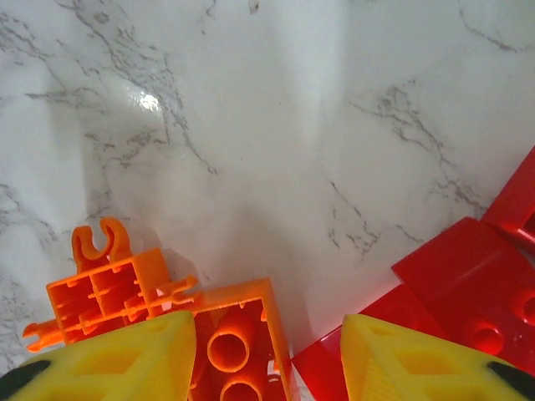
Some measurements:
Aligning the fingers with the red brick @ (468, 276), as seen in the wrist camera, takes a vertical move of 10 mm up.
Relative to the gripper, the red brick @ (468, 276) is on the right.
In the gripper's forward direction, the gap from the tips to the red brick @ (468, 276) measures 12 mm.
